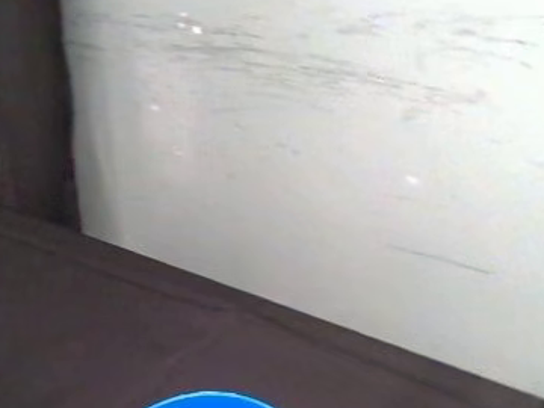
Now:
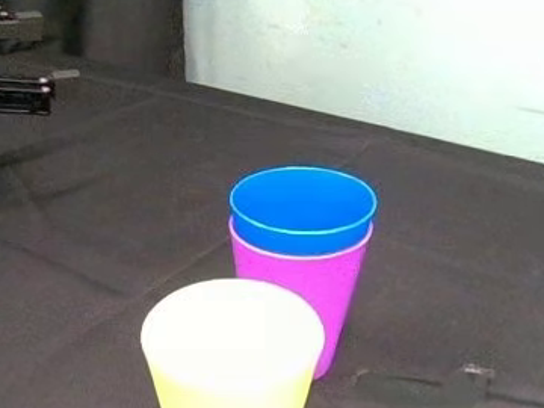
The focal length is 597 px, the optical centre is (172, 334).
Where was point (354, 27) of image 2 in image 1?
[239, 161]
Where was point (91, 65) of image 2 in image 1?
out of view
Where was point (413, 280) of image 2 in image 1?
out of view
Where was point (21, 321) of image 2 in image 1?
out of view
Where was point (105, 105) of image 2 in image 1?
out of view
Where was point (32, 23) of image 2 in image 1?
out of view
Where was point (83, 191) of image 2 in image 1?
out of view
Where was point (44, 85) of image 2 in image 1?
out of view
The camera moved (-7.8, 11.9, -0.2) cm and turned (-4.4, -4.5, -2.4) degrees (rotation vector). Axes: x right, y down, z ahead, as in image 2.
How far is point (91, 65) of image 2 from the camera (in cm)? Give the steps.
In image 1: out of view, so can't triangulate
Estimated depth ~ 77.9 cm
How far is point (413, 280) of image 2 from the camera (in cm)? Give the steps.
In image 1: out of view, so can't triangulate
Estimated depth ~ 36.7 cm
